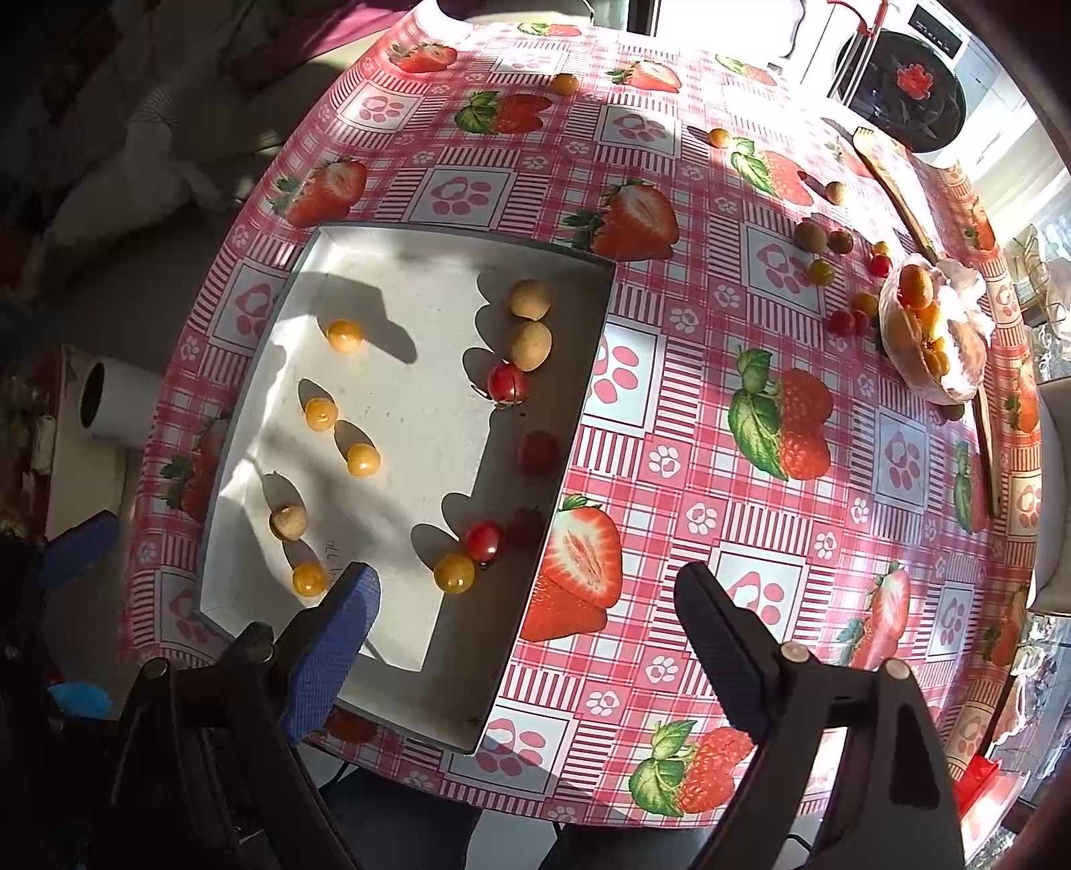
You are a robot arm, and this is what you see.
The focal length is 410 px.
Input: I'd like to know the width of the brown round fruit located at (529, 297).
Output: 2.5 cm.
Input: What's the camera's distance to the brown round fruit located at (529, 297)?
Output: 22.8 cm.
